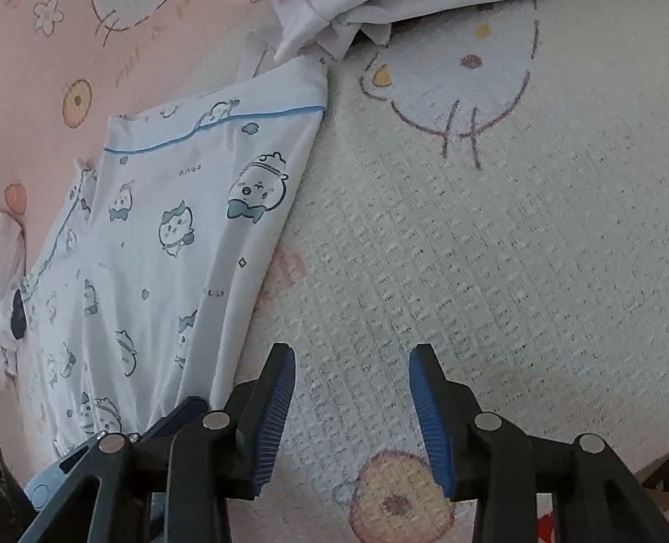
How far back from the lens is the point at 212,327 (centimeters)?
18.6 cm

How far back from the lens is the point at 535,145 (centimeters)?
13.4 cm

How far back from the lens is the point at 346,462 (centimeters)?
14.8 cm

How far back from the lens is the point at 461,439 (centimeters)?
7.3 cm

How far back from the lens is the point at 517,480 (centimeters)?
5.6 cm

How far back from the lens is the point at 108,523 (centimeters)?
4.6 cm

